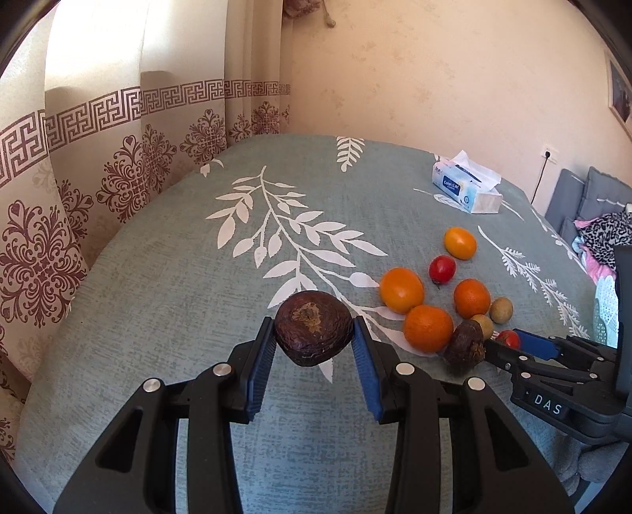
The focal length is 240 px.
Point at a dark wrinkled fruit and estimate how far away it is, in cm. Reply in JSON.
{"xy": [464, 352], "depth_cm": 13.7}
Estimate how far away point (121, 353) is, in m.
0.131
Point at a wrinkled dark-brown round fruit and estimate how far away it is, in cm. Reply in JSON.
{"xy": [312, 322], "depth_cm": 11.0}
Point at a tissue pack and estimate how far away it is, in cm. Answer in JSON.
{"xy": [450, 177], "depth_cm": 37.4}
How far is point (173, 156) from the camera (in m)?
0.430
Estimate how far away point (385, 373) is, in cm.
7.4
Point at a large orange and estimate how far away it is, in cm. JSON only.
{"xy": [402, 291], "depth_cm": 18.3}
